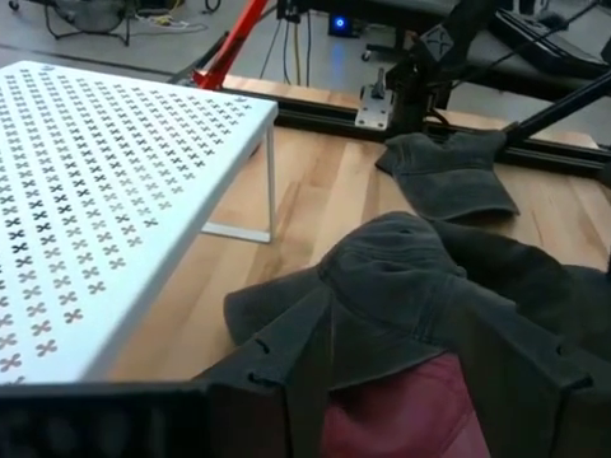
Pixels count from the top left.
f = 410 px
The axial distance from the jaws to the hat seen at (449, 185) is 40.4 centimeters.
